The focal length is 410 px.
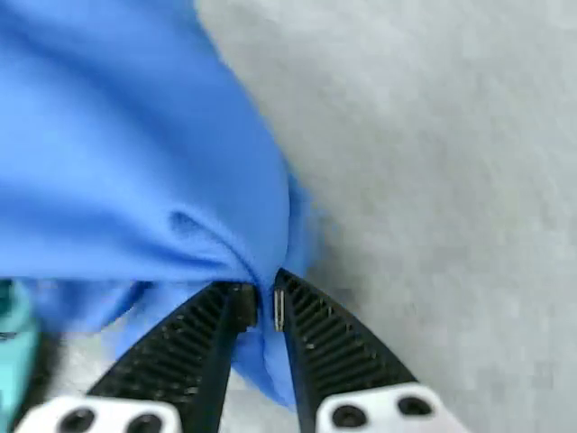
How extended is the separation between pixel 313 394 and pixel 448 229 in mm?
246

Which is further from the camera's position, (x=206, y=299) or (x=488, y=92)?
(x=488, y=92)

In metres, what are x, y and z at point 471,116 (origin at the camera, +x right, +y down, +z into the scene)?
(0.140, -0.068, 0.299)

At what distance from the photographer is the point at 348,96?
0.999 feet

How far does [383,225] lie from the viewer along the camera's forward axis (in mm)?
298

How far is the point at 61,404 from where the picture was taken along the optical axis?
0.244 feet

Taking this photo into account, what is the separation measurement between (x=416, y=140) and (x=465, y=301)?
122 millimetres

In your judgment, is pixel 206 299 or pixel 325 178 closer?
pixel 206 299

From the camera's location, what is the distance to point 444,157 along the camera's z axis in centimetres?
30.0

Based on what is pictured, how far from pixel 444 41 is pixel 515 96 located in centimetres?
6.4

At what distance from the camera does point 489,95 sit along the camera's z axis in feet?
0.979

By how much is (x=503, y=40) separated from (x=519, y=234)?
0.462 feet

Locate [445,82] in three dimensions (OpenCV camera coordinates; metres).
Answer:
(0.122, -0.094, 0.301)

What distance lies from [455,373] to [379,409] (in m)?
0.261

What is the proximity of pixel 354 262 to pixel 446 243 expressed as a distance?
6.8 centimetres

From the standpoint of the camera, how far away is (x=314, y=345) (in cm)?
9.5

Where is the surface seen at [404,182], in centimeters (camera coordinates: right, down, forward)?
(9.2, -2.1, 30.0)

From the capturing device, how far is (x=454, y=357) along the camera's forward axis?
0.295 meters

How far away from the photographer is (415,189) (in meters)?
0.300

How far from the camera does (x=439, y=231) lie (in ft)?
0.976
